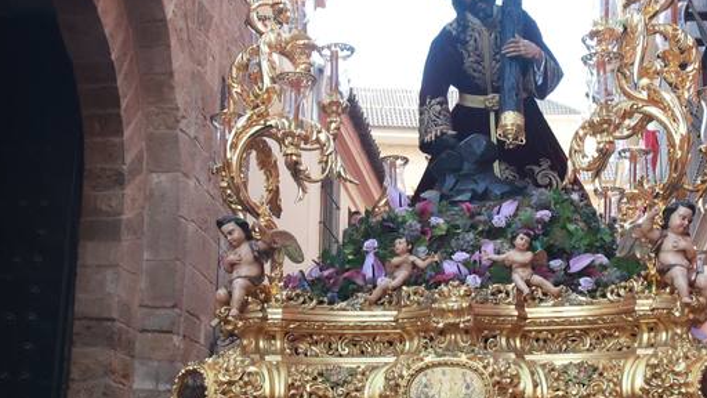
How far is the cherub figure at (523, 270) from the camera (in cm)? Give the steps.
Edges: (516, 234), (553, 298)
Real size: about 23.5 cm
Size in the image = sqrt((553 - 516)^2 + (298 - 234)^2) = 74 px
Focal length: about 1220 px
Depth = focal length * real size / size in the image = 1220 * 23.5 / 74 = 387.4 cm
